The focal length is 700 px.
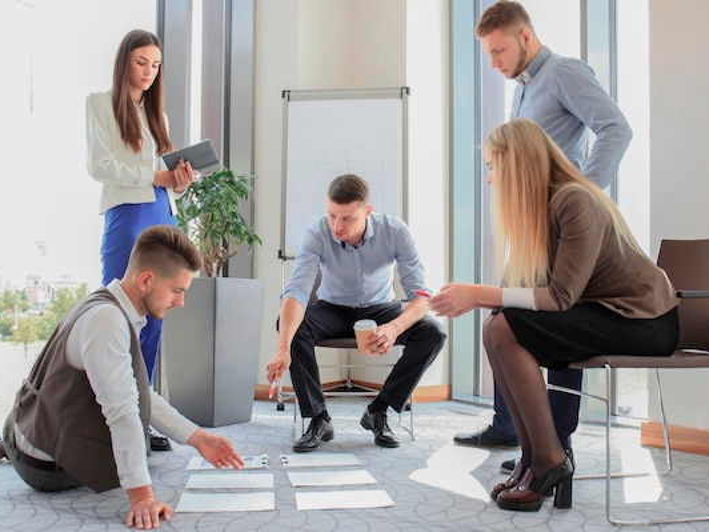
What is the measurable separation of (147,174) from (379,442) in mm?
1340

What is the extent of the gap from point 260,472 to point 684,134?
2013 millimetres

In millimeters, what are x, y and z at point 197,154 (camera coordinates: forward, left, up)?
(2650, 597, 427)

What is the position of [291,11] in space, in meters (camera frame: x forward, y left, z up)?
(3.96, 0.36, 1.45)

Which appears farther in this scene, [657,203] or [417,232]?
[417,232]

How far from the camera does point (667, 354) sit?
73.6 inches

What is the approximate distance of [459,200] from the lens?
157 inches

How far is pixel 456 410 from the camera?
11.7ft

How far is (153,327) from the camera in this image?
259 cm

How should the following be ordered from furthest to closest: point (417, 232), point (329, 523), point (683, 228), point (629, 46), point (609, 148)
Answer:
point (417, 232), point (629, 46), point (683, 228), point (609, 148), point (329, 523)

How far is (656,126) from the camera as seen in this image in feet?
9.13

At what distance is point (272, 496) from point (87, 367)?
639mm

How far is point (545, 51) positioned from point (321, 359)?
2204mm

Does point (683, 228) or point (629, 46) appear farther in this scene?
point (629, 46)

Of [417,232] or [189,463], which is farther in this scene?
[417,232]

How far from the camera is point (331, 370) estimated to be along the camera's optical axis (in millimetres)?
4034

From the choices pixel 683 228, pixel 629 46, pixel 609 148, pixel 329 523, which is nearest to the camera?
pixel 329 523

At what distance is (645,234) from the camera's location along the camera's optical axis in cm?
315

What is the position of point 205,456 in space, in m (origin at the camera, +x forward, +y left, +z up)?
(1.72, 0.37, -0.47)

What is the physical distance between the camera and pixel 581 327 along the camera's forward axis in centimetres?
180

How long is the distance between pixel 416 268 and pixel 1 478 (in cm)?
167

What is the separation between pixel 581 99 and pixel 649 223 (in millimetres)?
822

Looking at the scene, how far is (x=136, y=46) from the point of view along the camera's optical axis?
258 centimetres
